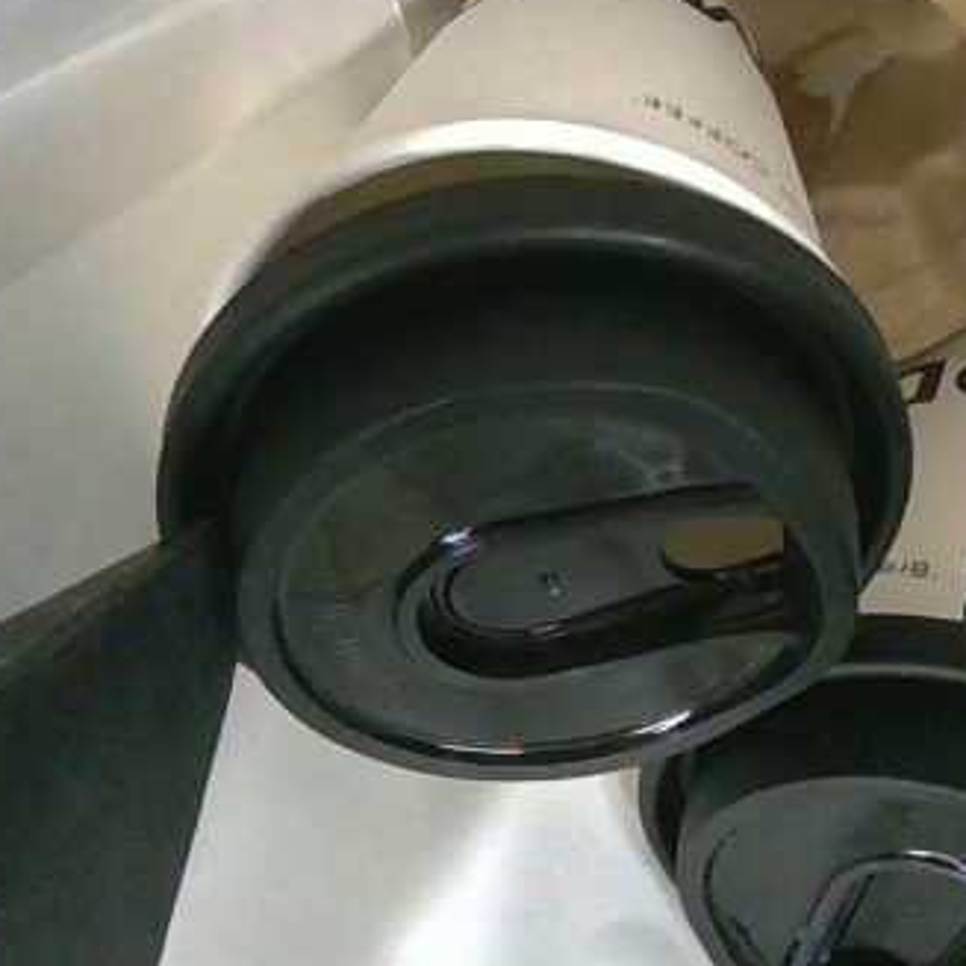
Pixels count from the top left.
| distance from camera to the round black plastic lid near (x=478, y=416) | 12.1 centimetres. |
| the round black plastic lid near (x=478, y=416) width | 8.3 centimetres. |
